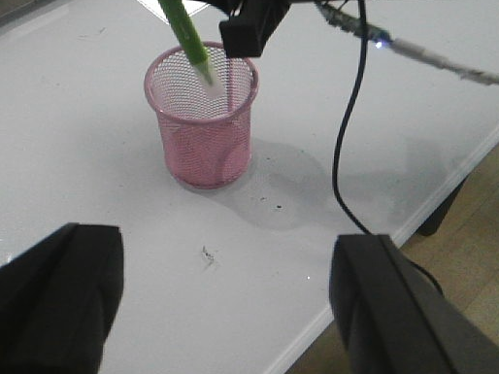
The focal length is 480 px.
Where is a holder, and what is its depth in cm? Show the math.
Position in the image: (200, 125)
Edge pixels: (156, 115), (250, 115)
Apparent size = 250 − 156 = 94 px
Physical size ≈ 7.4 cm
Distance = focal length × physical size ÷ apparent size = 480 × 7.4 ÷ 94 = 37.8 cm
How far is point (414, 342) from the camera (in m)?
0.078
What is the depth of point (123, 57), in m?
0.530
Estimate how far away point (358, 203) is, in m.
0.417
